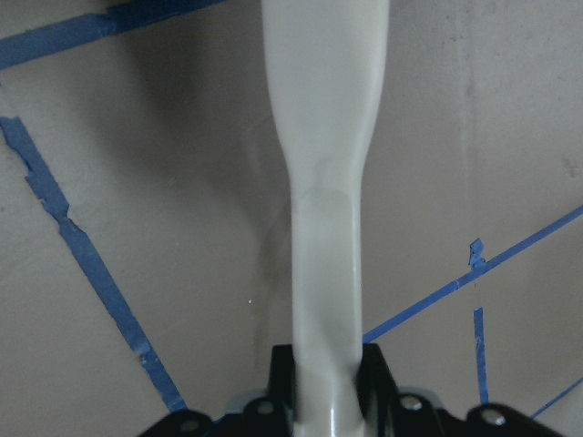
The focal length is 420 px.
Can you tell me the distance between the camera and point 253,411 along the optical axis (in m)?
0.11

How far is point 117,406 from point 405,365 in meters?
0.19

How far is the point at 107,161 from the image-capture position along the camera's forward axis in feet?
0.61

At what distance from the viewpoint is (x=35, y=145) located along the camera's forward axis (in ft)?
0.57

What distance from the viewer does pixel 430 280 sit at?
27.9 centimetres

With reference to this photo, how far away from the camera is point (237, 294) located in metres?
0.23

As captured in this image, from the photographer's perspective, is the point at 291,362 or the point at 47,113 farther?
the point at 47,113

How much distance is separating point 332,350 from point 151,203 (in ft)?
0.36

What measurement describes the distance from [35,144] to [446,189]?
0.711 ft

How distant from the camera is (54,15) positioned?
0.530 feet

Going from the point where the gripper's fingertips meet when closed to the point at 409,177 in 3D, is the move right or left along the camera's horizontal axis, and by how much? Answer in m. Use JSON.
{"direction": "right", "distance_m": 0.055}

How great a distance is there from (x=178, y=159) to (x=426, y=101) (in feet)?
0.45

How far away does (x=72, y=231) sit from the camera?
0.629 feet

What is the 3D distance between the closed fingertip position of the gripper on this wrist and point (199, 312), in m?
0.09

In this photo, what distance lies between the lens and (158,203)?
0.20m

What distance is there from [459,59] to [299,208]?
0.15 meters

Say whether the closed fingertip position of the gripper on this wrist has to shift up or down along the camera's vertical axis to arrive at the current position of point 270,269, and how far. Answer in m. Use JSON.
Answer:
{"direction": "up", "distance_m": 0.030}

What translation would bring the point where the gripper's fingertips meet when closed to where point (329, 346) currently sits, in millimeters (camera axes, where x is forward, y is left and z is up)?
(-19, 0, 15)

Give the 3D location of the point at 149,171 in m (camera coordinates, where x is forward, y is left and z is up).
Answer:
(0.193, 0.065, 0.021)

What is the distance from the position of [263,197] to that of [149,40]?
0.09 metres

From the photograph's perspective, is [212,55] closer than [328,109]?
No

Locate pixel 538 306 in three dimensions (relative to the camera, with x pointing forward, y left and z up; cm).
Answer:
(33.8, -19.6, -7.0)

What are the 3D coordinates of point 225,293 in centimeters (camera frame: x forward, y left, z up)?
(22.4, 3.6, -4.0)

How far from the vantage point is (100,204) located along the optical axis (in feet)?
0.62

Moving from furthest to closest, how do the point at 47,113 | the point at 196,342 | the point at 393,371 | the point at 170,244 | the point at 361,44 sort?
the point at 393,371
the point at 196,342
the point at 170,244
the point at 47,113
the point at 361,44

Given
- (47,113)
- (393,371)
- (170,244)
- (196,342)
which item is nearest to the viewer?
(47,113)
